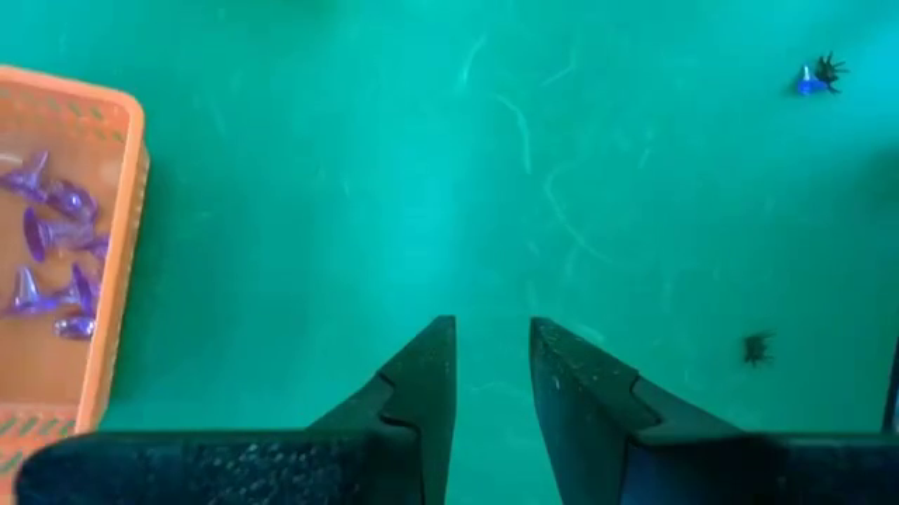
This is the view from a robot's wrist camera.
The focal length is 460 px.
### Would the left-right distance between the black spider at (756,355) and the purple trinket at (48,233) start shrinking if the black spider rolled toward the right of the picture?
No

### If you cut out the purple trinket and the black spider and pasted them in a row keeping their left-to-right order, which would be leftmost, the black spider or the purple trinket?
The purple trinket

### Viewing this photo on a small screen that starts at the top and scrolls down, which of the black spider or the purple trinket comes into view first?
The purple trinket

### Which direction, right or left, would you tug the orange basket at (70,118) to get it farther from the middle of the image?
Left

